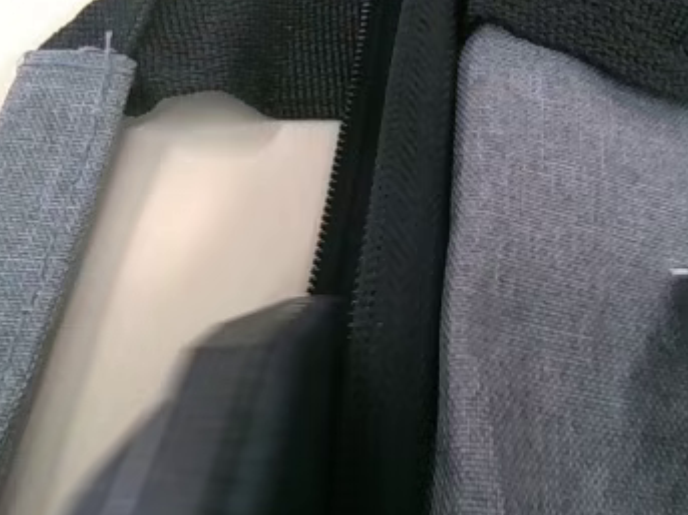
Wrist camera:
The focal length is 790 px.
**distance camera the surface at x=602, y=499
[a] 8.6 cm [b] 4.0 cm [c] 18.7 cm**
[a] 8.6 cm

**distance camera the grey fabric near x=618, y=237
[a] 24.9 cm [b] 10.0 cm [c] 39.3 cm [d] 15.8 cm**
[b] 10.0 cm

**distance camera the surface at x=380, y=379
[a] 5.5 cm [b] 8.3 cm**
[b] 8.3 cm

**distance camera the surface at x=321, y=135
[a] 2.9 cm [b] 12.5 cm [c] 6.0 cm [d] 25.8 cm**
[b] 12.5 cm

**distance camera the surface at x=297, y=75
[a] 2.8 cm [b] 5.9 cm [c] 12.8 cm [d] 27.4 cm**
[c] 12.8 cm

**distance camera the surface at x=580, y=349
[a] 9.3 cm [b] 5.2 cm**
[a] 9.3 cm

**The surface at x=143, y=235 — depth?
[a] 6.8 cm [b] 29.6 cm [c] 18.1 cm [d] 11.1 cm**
[d] 11.1 cm

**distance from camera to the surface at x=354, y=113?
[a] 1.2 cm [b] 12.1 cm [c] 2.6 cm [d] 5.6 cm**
[b] 12.1 cm

